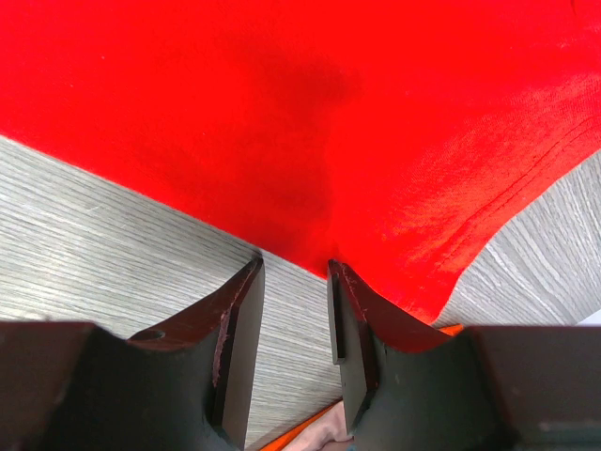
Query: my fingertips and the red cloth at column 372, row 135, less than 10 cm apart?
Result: yes
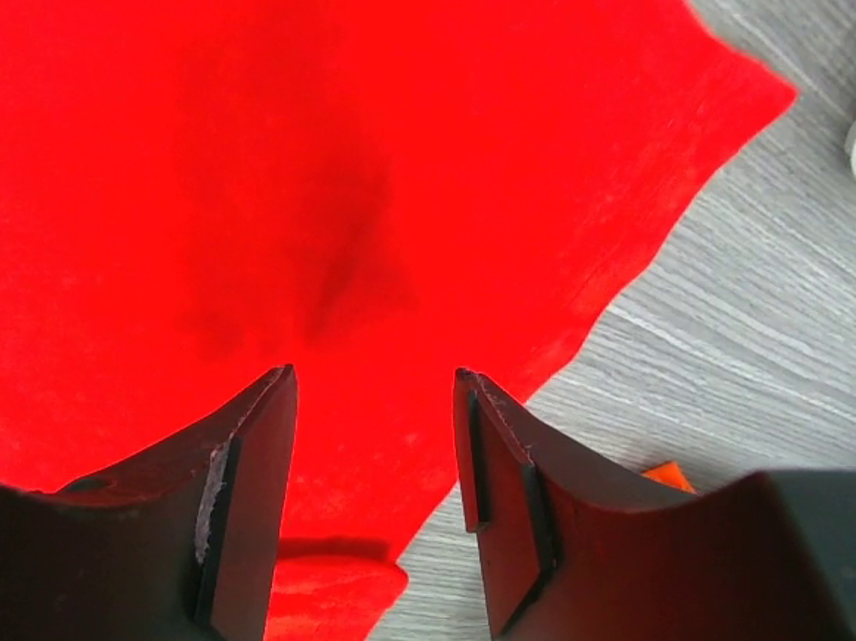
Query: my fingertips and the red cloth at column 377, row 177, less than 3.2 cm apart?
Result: no
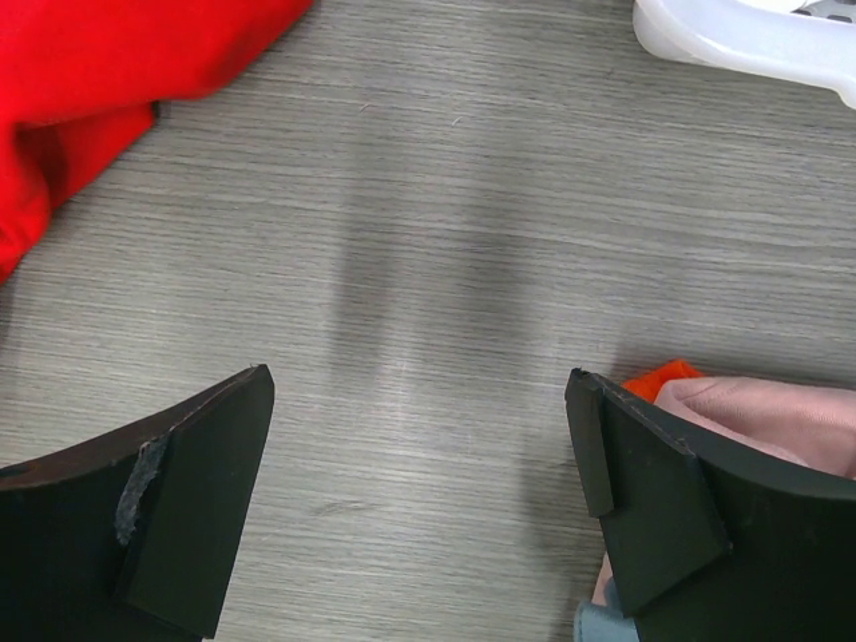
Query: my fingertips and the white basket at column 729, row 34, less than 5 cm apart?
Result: no
